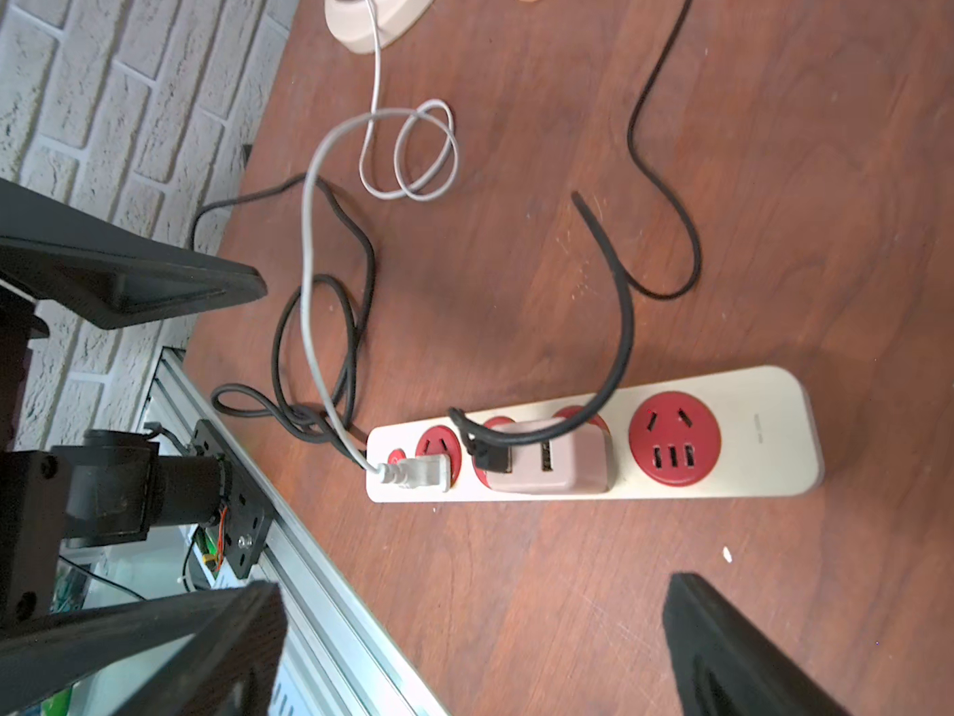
The distance from the fingertips to the white plug at (418, 471) is 16.7 centimeters.
Lining my fingers up with the pink USB adapter at (552, 481) takes a sideways move of 2.8 centimeters to the right.
The approach depth from the fingertips to the pink USB adapter at (552, 481) is about 7.9 centimeters.
